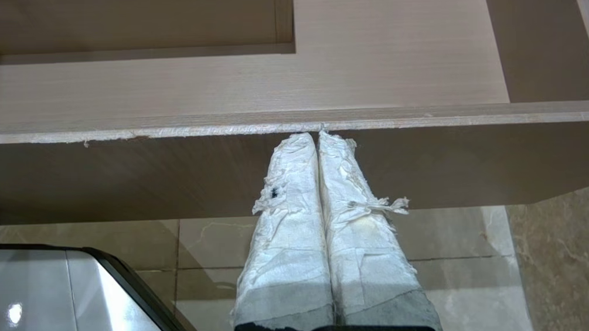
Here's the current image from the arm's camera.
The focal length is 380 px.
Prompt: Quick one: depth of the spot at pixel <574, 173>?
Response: 30.0 centimetres

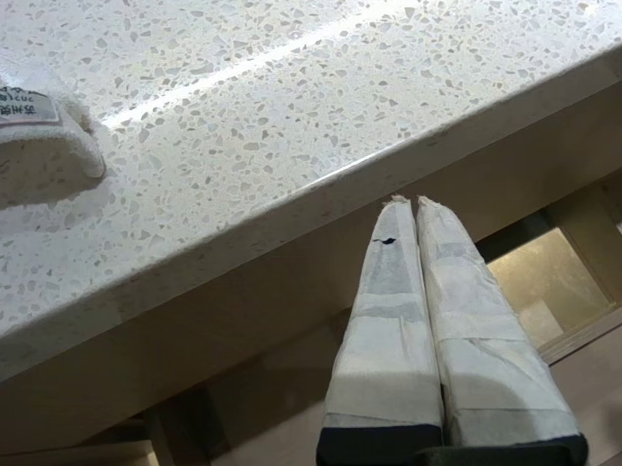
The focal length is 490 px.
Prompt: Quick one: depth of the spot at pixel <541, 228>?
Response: 77.9 centimetres

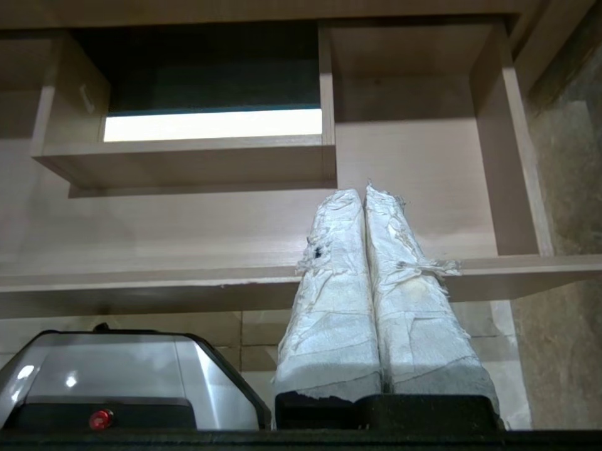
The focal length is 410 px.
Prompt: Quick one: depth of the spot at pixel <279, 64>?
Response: 76.0 centimetres

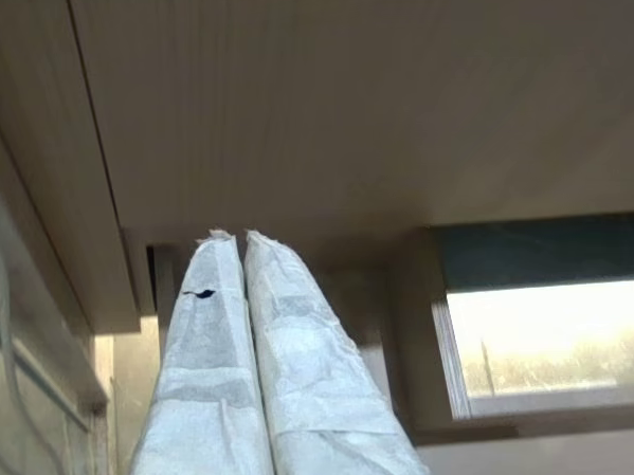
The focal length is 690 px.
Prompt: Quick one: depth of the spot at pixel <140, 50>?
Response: 36.0 centimetres

